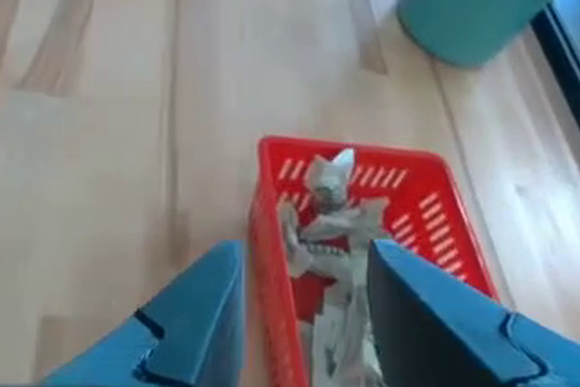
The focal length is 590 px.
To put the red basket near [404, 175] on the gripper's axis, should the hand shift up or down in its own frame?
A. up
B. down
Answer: B
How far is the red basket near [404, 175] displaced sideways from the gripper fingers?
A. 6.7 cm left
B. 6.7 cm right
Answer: B
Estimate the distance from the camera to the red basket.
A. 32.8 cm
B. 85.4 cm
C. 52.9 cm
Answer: A
